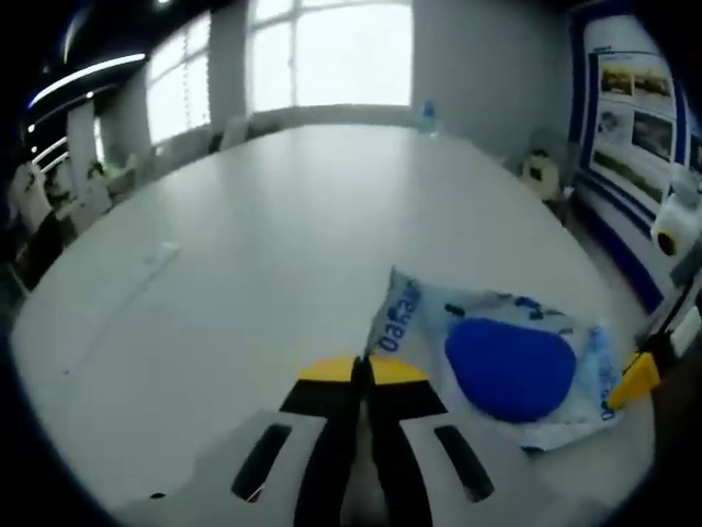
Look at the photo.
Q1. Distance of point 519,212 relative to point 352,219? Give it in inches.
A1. 11.7

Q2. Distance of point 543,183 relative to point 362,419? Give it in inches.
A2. 74.7

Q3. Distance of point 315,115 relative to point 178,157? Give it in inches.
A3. 54.0

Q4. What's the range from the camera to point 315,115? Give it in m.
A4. 1.922

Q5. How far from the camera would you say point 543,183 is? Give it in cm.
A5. 126.9

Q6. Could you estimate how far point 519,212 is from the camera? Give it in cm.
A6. 33.7

